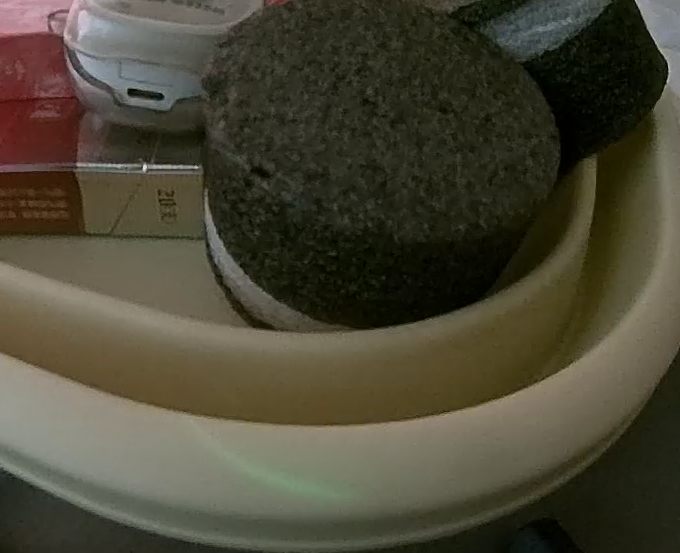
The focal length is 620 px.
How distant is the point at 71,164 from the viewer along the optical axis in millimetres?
121

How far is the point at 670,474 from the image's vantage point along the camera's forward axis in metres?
0.136

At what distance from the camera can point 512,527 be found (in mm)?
123

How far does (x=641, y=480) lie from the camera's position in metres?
0.134

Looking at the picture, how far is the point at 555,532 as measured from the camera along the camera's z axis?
0.344ft

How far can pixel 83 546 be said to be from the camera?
0.352 ft

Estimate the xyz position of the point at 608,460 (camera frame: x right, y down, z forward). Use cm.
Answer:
(6.7, 4.2, 13.8)

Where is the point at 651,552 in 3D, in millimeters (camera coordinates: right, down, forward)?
(75, 59, 121)

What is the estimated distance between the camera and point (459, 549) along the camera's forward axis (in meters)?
0.118

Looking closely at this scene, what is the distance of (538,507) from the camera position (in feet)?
0.417

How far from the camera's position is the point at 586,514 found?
0.127m
